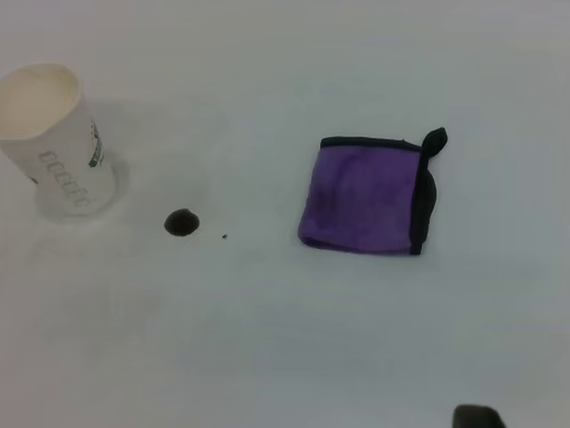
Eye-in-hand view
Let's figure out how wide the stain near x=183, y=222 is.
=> 28 millimeters.
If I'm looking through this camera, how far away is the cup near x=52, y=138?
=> 524 millimeters.
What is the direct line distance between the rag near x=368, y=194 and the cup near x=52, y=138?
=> 263 millimeters.
